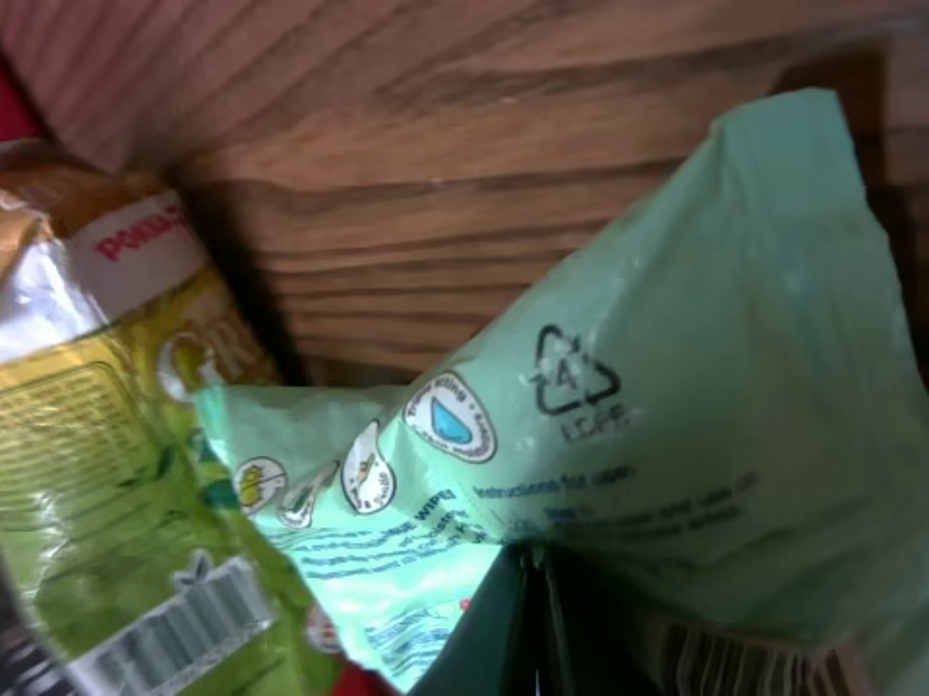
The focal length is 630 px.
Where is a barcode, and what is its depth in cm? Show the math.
Location: (715, 666)
Edges: (660, 660), (846, 660)
Apparent size = 846 - 660 = 186 px
Real size ≈ 2.2 cm
Depth = focal length × real size / apparent size = 630 × 2.2 / 186 = 7.5 cm
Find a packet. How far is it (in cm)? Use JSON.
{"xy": [676, 426], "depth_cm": 7.2}
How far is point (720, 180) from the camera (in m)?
0.065
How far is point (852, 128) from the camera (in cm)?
6.1
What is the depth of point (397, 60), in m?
0.089
